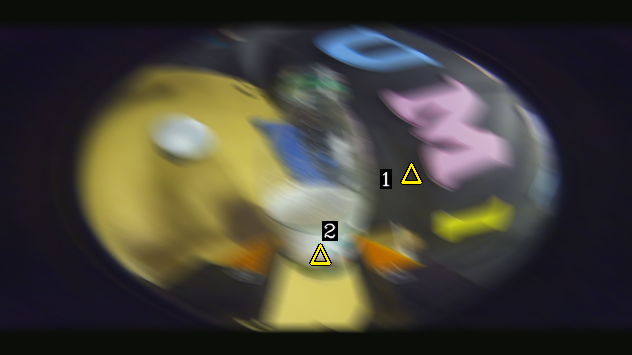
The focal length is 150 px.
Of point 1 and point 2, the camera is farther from point 1.
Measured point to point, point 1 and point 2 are 43.1 centimeters apart.
